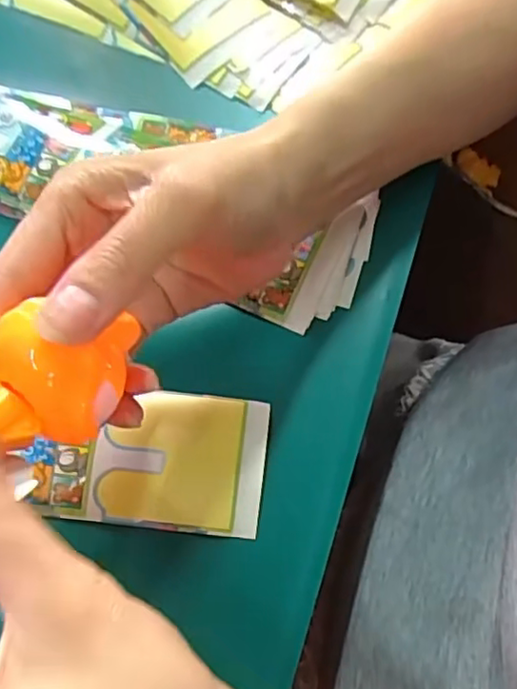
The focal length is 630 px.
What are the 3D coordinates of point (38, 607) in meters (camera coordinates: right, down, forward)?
(-0.056, 0.067, 0.150)

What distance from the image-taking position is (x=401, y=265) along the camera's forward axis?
1.054ft

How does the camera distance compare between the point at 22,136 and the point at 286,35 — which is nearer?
the point at 22,136

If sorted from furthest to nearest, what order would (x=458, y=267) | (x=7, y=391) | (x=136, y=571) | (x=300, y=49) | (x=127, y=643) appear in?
(x=458, y=267) → (x=300, y=49) → (x=136, y=571) → (x=7, y=391) → (x=127, y=643)

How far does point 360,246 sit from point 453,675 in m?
0.218

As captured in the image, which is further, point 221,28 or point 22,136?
point 221,28

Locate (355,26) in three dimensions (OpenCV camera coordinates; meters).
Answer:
(0.054, -0.168, 0.381)

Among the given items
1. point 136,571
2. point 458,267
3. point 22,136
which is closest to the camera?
point 136,571

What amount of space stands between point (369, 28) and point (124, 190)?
0.727 feet

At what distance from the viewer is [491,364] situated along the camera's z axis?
0.418m

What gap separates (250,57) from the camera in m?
0.374

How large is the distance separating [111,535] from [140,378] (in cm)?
7.9

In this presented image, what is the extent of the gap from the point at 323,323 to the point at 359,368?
29 millimetres

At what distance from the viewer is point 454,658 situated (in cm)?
28.7

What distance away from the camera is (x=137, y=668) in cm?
14.9

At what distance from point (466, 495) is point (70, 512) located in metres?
0.215

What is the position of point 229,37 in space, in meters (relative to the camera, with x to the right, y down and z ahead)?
(-0.014, -0.159, 0.376)

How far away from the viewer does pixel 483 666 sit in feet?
0.910

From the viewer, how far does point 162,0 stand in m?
0.389

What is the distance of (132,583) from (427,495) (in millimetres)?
189

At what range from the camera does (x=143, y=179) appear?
0.227 metres

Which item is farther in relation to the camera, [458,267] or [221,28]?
[458,267]

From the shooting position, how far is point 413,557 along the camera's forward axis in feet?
1.091
